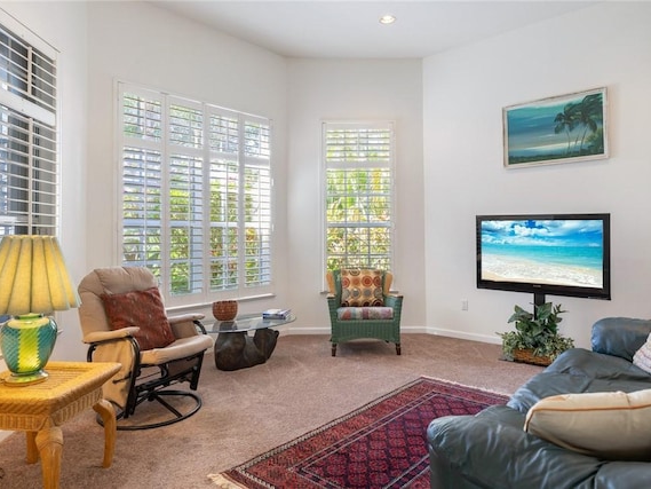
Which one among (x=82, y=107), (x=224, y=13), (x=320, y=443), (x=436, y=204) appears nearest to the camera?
(x=320, y=443)

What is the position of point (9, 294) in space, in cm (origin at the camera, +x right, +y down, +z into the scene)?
(-143, 23, 183)

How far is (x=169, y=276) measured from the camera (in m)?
4.13

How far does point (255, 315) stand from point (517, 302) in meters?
2.89

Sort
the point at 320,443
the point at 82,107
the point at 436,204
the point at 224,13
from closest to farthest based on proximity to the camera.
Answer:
the point at 320,443
the point at 82,107
the point at 224,13
the point at 436,204

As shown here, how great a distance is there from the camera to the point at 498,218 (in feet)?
14.6

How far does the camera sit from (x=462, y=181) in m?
4.97

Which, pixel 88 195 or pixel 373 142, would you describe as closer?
pixel 88 195

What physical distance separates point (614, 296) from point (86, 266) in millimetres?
4911

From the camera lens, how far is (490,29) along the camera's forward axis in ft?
15.0

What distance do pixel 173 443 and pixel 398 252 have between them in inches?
140

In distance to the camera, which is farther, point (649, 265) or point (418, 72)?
point (418, 72)

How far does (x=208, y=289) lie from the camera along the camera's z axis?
14.6 ft

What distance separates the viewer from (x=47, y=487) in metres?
1.72

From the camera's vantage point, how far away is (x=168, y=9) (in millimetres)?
4102

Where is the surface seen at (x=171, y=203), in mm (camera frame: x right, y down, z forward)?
(-1582, -421, 4161)

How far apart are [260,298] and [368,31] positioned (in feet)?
10.9

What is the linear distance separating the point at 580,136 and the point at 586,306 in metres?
1.71

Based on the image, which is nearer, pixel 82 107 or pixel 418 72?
pixel 82 107

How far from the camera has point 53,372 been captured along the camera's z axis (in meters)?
2.09

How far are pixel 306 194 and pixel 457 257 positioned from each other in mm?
2050

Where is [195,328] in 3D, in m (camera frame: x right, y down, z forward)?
(-1.06, 0.68, 3.29)

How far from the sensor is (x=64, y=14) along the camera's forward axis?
3243mm
